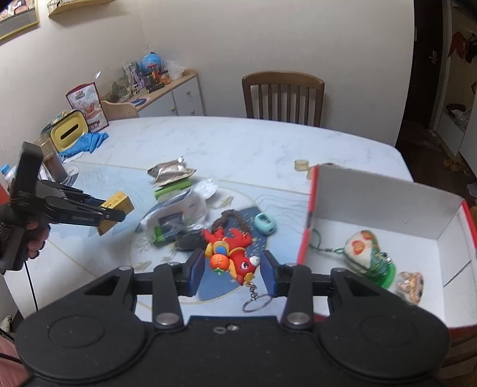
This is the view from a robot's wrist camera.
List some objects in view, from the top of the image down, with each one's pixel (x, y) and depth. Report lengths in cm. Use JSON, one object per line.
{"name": "blue globe", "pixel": [150, 60], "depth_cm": 111.0}
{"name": "white plastic package", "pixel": [175, 70], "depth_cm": 114.3}
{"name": "wooden chair", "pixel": [300, 82], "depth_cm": 101.4}
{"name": "wooden chair", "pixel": [112, 111], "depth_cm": 86.0}
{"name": "yellow plastic container", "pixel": [64, 133], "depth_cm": 67.6}
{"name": "blue glove", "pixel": [89, 142], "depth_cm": 68.8}
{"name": "silver foil packet", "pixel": [164, 174], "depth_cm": 44.7}
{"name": "white plastic package", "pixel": [188, 210], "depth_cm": 36.2}
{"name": "brown hair tie", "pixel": [226, 215], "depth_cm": 38.8}

